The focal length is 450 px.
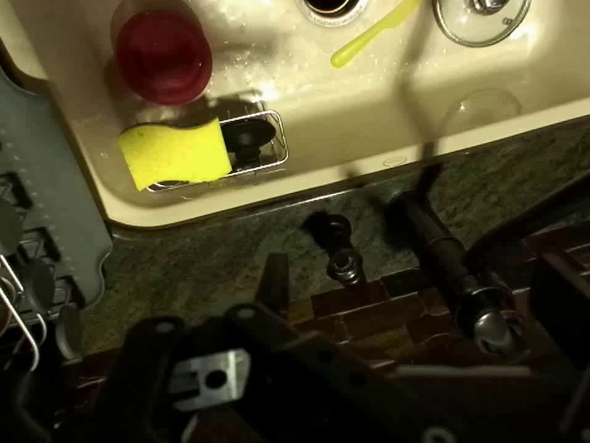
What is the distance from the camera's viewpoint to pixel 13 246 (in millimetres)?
440

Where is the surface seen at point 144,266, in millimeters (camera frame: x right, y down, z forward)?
(-180, 54, 554)

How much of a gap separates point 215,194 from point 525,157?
0.393 meters

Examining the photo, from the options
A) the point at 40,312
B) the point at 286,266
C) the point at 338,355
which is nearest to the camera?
the point at 338,355

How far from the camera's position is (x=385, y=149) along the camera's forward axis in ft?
1.912

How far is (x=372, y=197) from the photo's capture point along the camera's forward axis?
55.5 centimetres

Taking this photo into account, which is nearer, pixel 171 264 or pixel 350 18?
pixel 171 264

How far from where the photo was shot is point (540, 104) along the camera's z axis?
60.4 centimetres

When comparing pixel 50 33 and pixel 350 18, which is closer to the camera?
pixel 50 33

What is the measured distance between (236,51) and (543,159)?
0.445m

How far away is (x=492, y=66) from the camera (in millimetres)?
696

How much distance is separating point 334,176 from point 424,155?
0.118 m

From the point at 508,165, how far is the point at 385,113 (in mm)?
196

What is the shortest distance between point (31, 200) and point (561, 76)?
0.711 meters

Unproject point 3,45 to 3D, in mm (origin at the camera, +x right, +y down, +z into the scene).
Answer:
(-270, -164, 439)

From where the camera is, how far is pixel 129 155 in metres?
0.535

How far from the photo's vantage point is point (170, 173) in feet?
1.808

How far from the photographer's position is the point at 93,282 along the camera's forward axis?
1.706ft

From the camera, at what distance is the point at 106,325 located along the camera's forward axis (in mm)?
586

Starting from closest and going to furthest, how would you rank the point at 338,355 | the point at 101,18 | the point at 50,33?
the point at 338,355 → the point at 50,33 → the point at 101,18

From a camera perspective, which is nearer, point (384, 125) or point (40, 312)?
point (40, 312)

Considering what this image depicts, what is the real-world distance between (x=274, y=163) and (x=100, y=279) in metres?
0.247

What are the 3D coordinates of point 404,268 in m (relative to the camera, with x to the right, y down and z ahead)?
(0.152, 0.065, 0.615)
